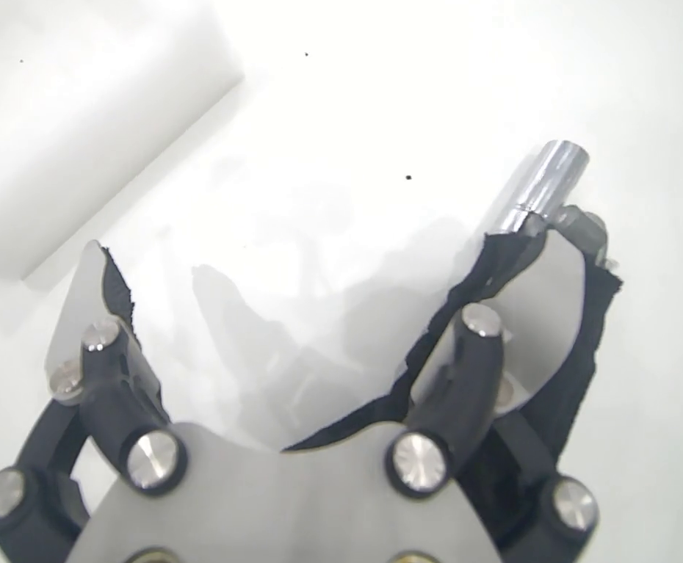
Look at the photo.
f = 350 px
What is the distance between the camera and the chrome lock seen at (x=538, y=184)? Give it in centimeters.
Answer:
14.9 centimeters
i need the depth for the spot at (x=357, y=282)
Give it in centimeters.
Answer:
15.8 centimeters
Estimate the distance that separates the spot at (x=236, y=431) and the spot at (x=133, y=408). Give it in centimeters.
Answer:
9.6 centimeters
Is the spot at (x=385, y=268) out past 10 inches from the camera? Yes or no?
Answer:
no
